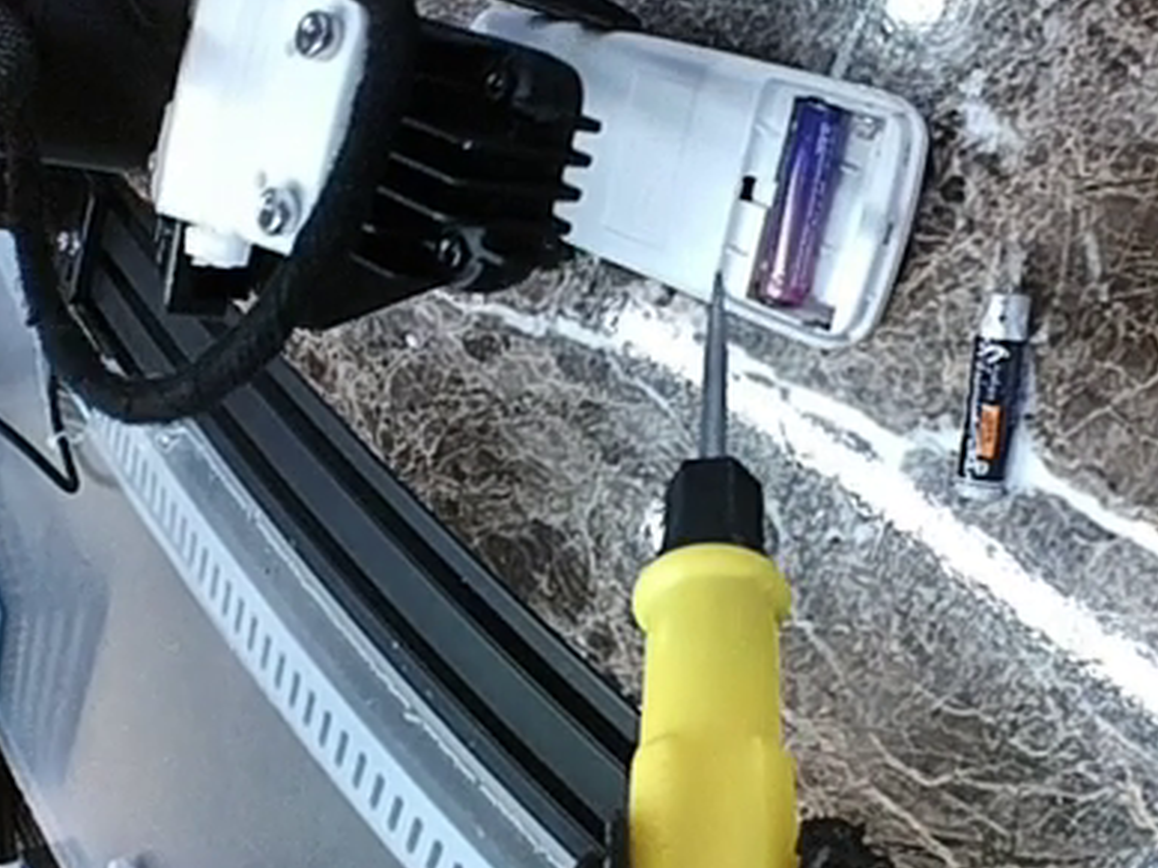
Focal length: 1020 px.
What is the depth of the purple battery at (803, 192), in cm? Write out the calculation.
Real size ≈ 4.4 cm
Edges: (776, 306), (826, 103)
Apparent size = √((826 - 776)² + (306 - 103)²) = 209 px
Distance = focal length · real size / apparent size = 1020 · 4.4 / 209 = 21.5 cm
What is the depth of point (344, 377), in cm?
32.6
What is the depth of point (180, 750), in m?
0.416
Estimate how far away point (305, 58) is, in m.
0.128
